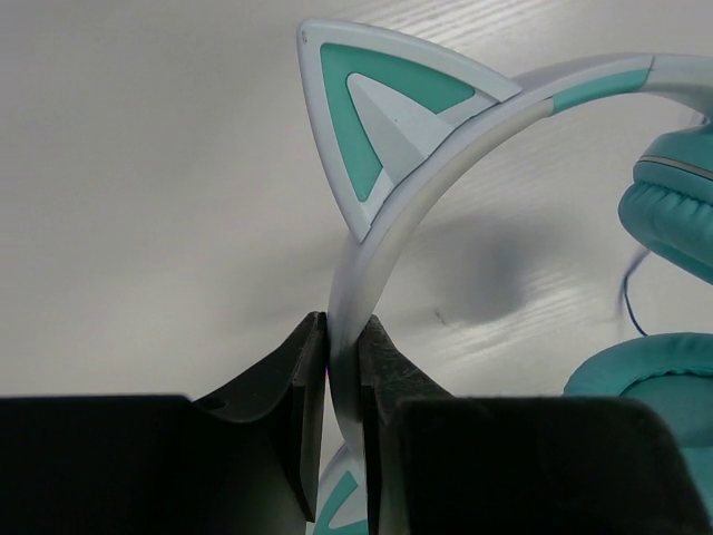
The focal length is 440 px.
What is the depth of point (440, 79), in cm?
10.2
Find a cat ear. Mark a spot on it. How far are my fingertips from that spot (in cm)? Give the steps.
Where the fingertips would meet: at (342, 321), depth ≈ 14.9 cm
Cat ear: at (386, 106), depth ≈ 10.3 cm
Forward = object depth - fingertip depth = 10.3 - 14.9 = -4.6 cm
Right of the fingertips ≈ 1.2 cm
Down from the fingertips ≈ -5.6 cm
Total distance = √(forward² + right² + down²) = √((-4.6)² + 1.2² + (-5.6)²) = 7.3 cm
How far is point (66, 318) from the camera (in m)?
0.278
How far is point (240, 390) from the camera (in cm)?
8.2
